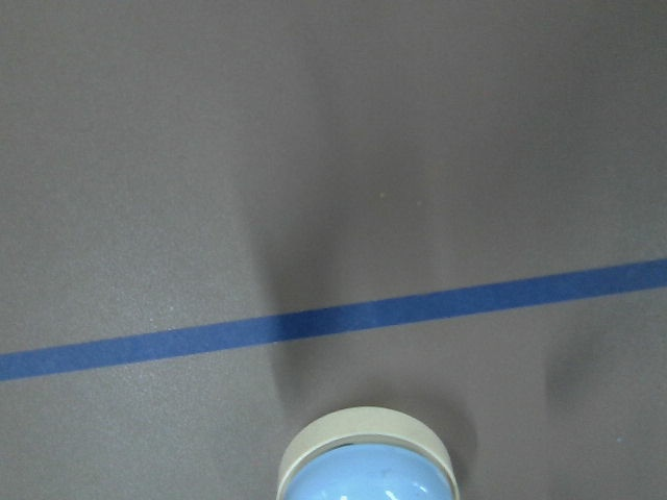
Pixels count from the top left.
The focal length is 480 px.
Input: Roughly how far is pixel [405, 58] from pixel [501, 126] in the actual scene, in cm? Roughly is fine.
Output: 4
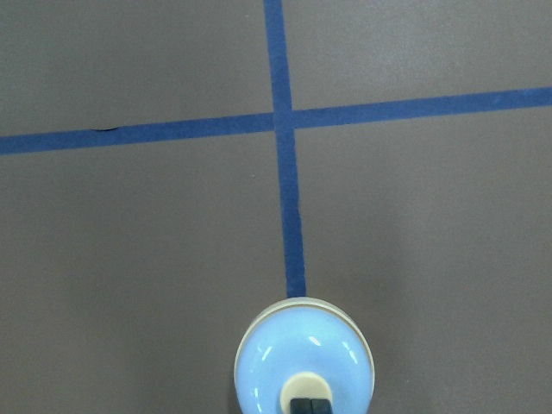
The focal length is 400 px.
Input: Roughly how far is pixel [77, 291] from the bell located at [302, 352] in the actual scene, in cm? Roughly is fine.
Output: 13
